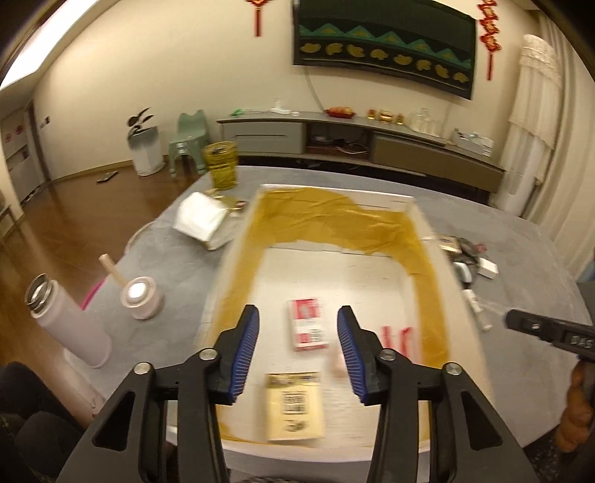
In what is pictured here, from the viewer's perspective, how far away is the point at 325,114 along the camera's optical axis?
1515 millimetres

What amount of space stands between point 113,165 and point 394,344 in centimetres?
336.5

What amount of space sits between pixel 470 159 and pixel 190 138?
2179mm

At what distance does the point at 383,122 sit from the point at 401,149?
324 mm

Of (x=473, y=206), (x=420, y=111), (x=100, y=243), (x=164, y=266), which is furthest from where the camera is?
(x=420, y=111)

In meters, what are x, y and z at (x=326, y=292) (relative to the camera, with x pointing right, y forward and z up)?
(0.042, 0.322, -0.058)

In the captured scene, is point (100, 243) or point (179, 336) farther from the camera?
point (100, 243)

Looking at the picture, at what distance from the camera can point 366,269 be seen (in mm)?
355

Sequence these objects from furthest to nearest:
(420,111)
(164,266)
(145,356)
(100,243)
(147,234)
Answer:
(420,111) > (100,243) > (147,234) > (164,266) > (145,356)

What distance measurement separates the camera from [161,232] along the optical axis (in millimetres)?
426

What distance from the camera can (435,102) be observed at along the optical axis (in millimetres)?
1287

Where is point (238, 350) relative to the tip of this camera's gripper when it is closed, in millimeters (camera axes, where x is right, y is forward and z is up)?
(-22, -50, -3)

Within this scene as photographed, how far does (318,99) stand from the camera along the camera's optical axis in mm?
1498

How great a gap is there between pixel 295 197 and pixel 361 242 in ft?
0.430

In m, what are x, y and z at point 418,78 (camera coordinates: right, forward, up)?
(0.892, 1.137, 1.272)

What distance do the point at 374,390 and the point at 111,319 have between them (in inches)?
15.29

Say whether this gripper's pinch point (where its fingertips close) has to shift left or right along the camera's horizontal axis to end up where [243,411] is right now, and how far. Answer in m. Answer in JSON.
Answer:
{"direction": "left", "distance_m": 0.058}

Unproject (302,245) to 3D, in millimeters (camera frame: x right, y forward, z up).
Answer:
(9, 376, 10)

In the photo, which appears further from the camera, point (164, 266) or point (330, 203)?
point (164, 266)

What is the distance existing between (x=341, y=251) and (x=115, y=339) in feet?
1.299

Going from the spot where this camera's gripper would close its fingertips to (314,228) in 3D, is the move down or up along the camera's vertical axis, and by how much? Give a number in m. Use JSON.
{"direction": "up", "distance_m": 0.070}

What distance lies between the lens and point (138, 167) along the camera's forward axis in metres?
1.747

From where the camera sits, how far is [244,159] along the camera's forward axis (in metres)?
1.756

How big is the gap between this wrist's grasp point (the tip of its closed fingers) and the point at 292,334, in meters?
0.158

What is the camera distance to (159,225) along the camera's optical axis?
443 mm

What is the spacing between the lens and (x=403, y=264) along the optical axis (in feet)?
1.072

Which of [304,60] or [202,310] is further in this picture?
[304,60]
